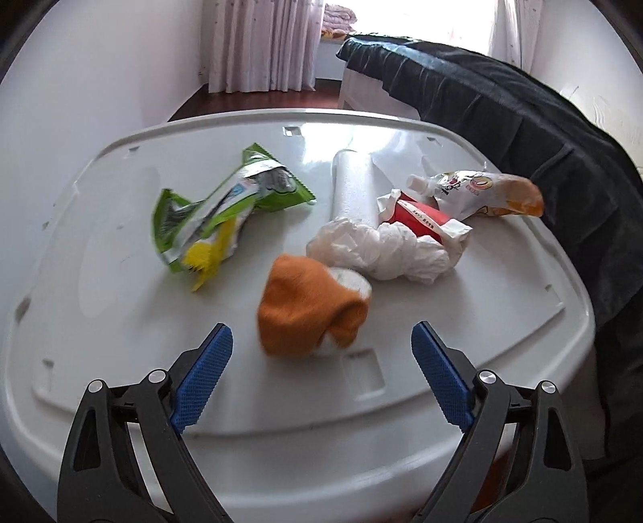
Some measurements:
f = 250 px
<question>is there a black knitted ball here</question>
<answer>No</answer>
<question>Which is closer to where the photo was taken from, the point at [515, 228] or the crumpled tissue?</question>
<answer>the crumpled tissue</answer>
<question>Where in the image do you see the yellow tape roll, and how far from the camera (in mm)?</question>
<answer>I'd need a view that shows the yellow tape roll, and this one doesn't.</answer>
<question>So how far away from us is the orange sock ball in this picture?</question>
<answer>Looks like 99 millimetres.</answer>
